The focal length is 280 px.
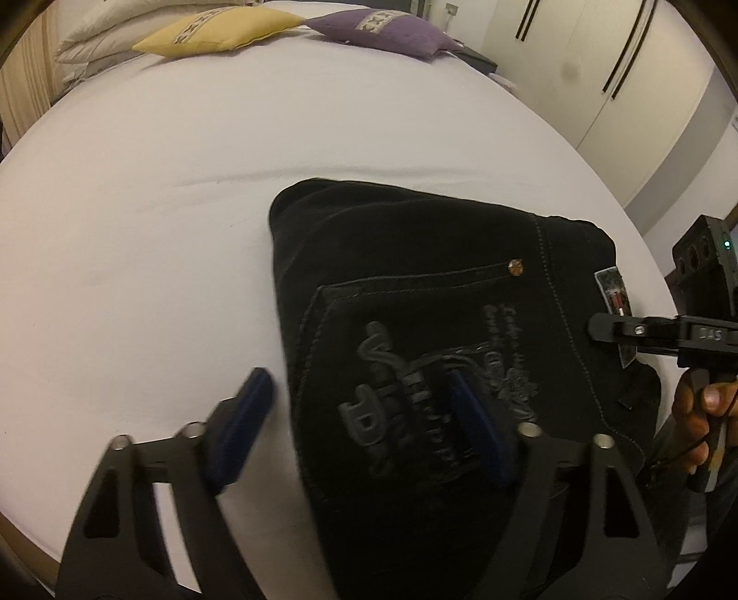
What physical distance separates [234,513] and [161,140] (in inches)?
15.90

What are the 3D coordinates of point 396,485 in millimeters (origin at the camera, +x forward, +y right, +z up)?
(101, 14, -77)

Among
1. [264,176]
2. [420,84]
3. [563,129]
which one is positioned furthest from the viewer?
[563,129]

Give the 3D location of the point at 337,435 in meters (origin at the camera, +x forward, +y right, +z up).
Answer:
(0.108, -0.010, -0.056)

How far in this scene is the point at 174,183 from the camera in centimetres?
22.1

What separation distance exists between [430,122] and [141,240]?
0.403 metres

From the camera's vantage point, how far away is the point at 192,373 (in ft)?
0.493

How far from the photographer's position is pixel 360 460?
0.105 m

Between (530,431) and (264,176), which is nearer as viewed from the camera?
(530,431)

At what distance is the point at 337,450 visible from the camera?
0.106 metres

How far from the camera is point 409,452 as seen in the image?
10.7cm

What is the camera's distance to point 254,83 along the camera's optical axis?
35.7cm

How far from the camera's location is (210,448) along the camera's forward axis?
65mm

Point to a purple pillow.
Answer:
(382, 27)

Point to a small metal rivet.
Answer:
[516,267]

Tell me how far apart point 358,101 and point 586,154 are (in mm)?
1415

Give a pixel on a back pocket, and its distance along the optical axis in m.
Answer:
(415,378), 0.119 m

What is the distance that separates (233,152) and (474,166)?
29.0cm

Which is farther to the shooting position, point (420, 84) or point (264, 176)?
point (420, 84)

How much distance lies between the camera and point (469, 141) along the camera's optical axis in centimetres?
35.5

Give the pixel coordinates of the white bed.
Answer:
[138,230]

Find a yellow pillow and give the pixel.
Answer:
[216,30]
